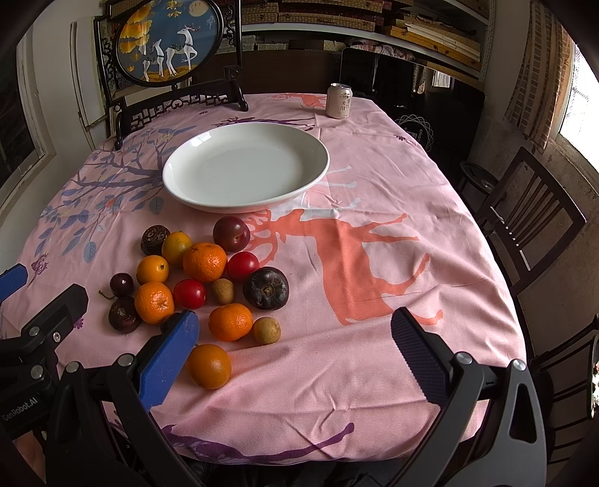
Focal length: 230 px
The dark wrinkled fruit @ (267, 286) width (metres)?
0.041 m
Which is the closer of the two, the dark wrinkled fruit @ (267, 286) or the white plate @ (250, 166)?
the dark wrinkled fruit
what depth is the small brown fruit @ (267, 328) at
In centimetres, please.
17.6 cm
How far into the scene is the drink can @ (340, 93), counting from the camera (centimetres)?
47.4 cm
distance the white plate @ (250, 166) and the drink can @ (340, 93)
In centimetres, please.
33.1 cm
